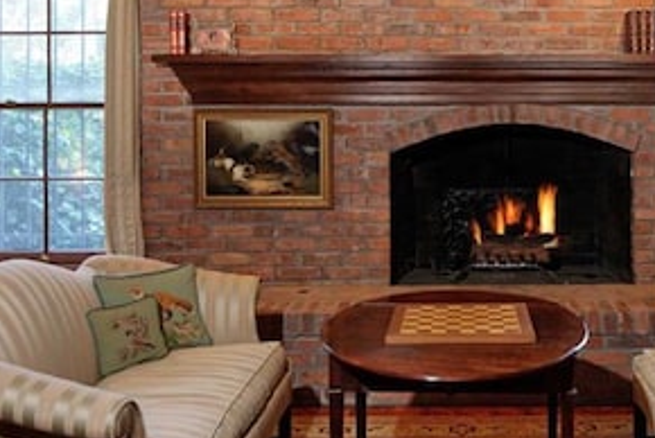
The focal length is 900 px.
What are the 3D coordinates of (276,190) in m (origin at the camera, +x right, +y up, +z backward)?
(-0.27, 0.17, -5.15)

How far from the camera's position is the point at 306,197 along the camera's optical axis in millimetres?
5122

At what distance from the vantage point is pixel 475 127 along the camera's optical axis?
496 centimetres

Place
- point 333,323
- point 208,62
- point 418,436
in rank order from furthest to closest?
point 208,62 → point 418,436 → point 333,323

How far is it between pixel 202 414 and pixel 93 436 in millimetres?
583

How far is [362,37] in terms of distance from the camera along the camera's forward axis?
16.2 ft

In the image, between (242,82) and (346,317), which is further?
(242,82)

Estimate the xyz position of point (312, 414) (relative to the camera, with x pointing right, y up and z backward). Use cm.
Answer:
(-6, -94, -459)

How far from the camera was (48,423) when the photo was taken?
2.49m

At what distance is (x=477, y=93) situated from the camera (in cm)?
488

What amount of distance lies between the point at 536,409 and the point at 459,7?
2161 millimetres

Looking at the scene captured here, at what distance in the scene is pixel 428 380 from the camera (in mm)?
2666

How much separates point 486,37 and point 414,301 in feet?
5.99

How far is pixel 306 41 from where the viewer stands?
4991mm

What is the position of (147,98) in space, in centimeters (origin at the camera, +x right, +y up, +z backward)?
(-99, 69, -522)

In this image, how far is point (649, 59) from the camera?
14.9 ft

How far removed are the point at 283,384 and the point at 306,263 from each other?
1.48 metres

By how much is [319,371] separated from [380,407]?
14.5 inches

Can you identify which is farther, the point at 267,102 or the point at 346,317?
the point at 267,102

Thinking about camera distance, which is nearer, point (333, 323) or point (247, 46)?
point (333, 323)

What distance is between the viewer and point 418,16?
4890 mm

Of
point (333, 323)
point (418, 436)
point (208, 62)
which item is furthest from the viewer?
point (208, 62)

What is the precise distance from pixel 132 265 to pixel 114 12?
1830mm
